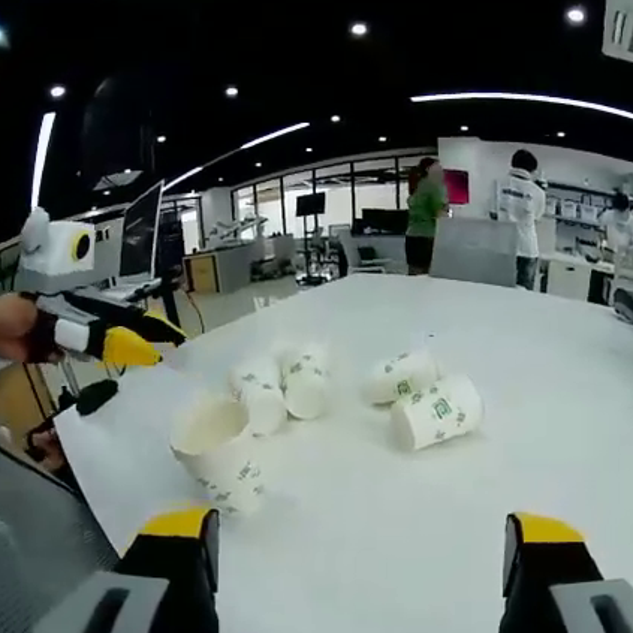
Quick check: width of the white paper cup at (306, 379)?

about 2.1 inches

Range to the white paper cup at (306, 379)?

about 14.4 inches

How much length does the white paper cup at (306, 379) have?

about 3.6 inches

